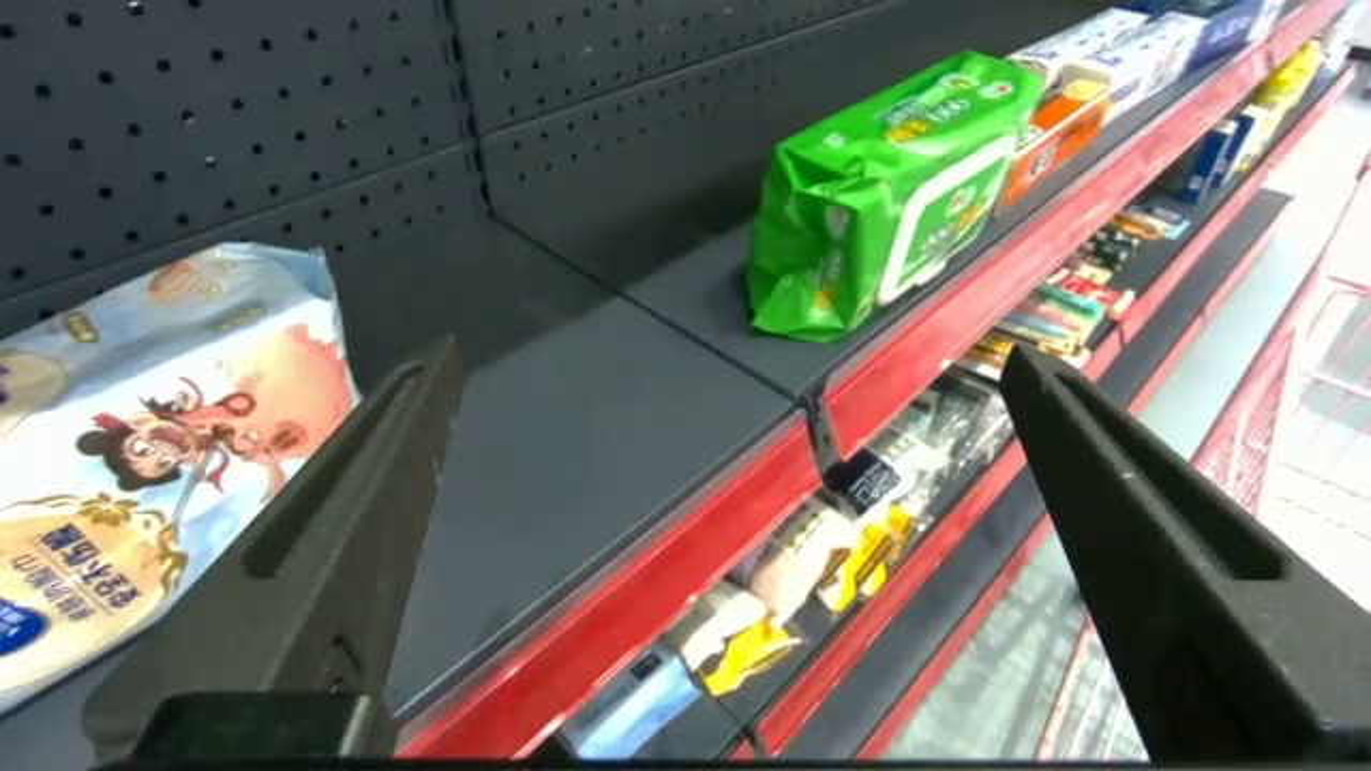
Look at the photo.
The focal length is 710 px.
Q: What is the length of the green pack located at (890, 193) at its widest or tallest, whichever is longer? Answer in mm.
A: Roughly 211mm.
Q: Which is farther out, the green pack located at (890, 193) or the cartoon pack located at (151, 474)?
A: The green pack.
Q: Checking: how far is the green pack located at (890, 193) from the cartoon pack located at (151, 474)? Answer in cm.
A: Roughly 32.9cm.
